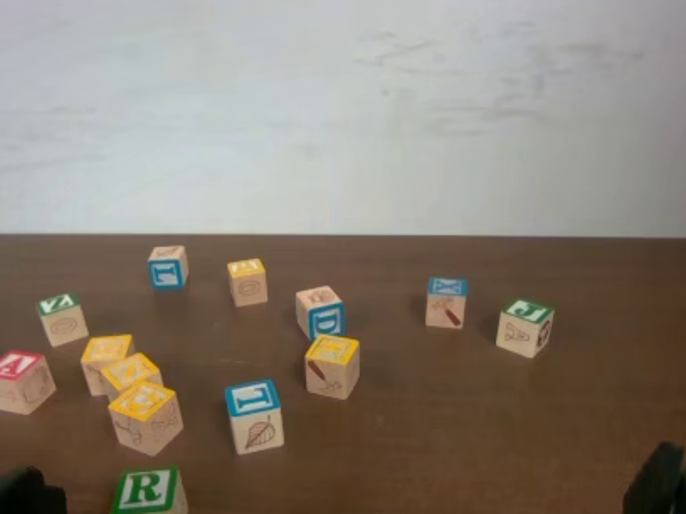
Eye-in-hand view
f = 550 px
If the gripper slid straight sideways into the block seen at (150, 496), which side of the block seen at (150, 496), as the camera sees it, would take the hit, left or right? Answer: right
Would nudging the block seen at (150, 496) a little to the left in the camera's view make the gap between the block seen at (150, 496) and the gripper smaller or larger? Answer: larger
